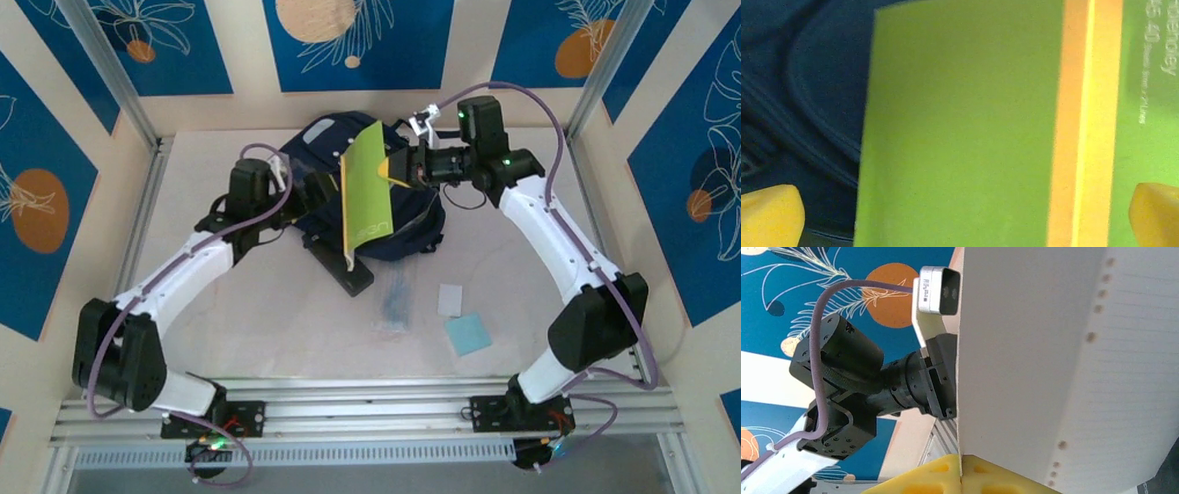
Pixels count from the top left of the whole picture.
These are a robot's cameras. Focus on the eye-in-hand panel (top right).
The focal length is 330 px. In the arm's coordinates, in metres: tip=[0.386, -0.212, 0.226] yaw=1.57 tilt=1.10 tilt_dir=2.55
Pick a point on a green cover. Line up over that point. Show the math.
Green cover: pixel (969, 146)
Spot straight below the gripper: (780, 206)
Offset right in the picture: about 0.037 m
Offset up in the picture: about 0.024 m
Picture right, in the arm's axes = (cos(yaw), sin(yaw)) = (cos(1.57), sin(1.57)) = (0.001, 1.000)
Picture up, in the arm's axes = (-sin(yaw), cos(yaw)) = (-1.000, 0.001)
Move = offset right * picture right + offset up * picture up = 0.037 * (0.001, 1.000) + 0.024 * (-1.000, 0.001) = (-0.024, 0.037) m
Goal = tip + move = (0.386, -0.212) + (-0.024, 0.037) = (0.362, -0.175) m
Length of the move = sqrt((-0.024)^2 + 0.037^2) = 0.044 m
Lined up to begin with (within 0.02 m)? 0.044 >= 0.02, so no
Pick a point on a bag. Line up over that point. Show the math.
Bag: pixel (775, 28)
Spot straight below the gripper: (780, 206)
Offset right in the picture: about -0.021 m
Offset up in the picture: about 0.106 m
Picture right, in the arm's axes = (cos(yaw), sin(yaw)) = (cos(1.57), sin(1.57)) = (0.001, 1.000)
Picture up, in the arm's axes = (-sin(yaw), cos(yaw)) = (-1.000, 0.001)
Move = offset right * picture right + offset up * picture up = -0.021 * (0.001, 1.000) + 0.106 * (-1.000, 0.001) = (-0.106, -0.021) m
Goal = tip + move = (0.386, -0.212) + (-0.106, -0.021) = (0.280, -0.233) m
Length of the move = sqrt((-0.106)^2 + (-0.021)^2) = 0.108 m
Lined up to begin with (within 0.02 m)? 0.108 >= 0.02, so no
